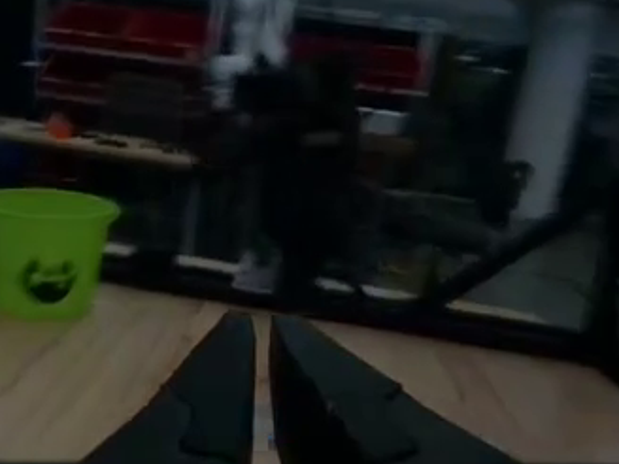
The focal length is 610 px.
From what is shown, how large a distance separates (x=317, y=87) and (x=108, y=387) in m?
0.357

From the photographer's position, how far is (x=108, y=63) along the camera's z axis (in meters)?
3.322

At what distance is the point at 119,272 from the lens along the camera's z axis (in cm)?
75.5

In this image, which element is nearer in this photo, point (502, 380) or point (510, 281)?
point (502, 380)

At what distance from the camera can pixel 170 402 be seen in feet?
0.227

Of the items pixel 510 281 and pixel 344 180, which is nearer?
pixel 344 180

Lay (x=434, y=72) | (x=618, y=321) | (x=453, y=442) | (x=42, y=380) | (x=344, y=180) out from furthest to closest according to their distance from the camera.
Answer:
(x=434, y=72) → (x=618, y=321) → (x=344, y=180) → (x=42, y=380) → (x=453, y=442)

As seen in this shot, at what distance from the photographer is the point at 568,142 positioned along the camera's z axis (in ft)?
11.759

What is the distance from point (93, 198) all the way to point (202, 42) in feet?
9.487

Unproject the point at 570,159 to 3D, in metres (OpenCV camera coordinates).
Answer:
(1.401, -0.396, 3.594)

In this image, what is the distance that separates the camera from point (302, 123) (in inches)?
22.93

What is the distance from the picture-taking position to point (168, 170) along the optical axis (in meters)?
2.840

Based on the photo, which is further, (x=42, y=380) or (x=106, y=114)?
(x=106, y=114)

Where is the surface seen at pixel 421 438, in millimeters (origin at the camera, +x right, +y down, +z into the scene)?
(11, 21, 66)

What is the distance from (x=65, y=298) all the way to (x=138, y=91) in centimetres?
281.7

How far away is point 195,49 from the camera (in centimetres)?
337.3

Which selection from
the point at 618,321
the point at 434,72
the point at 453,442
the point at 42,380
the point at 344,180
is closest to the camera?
the point at 453,442

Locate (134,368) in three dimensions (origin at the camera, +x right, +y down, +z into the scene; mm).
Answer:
(-161, 126, 543)

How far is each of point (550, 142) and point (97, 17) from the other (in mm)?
2600

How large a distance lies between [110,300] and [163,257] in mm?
117

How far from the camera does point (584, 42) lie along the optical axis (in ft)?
11.557

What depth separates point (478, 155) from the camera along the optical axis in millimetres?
3539
